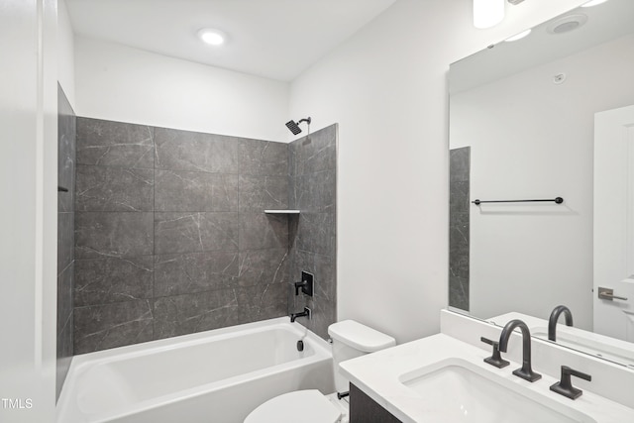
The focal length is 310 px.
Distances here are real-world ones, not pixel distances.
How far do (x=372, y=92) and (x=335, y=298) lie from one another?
1421 mm

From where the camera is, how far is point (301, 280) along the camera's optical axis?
271 centimetres

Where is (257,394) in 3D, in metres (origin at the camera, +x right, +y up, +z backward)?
(-0.36, -1.10, -1.88)

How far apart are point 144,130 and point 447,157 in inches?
83.3

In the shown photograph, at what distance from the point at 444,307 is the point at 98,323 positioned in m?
2.27

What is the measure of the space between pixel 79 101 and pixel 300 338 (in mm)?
2355

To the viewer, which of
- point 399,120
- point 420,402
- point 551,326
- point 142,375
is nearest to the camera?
point 420,402

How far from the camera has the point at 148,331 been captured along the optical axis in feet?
7.70

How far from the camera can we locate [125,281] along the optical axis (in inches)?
89.6

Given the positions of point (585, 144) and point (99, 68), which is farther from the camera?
point (99, 68)

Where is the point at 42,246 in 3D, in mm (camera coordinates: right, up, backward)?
(-371, -47, -423)

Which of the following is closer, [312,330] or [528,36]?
[528,36]

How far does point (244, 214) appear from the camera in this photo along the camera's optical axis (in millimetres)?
2713

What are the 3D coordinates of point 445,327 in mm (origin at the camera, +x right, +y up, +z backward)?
(590, -533, -1440)

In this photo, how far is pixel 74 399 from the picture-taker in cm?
178

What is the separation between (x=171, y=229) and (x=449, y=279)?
2002 mm

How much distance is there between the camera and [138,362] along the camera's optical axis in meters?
2.21

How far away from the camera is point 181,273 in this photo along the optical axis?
2.46m

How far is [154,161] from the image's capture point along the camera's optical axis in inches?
93.3

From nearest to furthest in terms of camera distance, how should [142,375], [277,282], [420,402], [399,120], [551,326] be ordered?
[420,402]
[551,326]
[399,120]
[142,375]
[277,282]

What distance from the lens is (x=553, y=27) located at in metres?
1.11

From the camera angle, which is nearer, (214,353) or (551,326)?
(551,326)

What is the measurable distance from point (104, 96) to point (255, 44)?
3.70ft
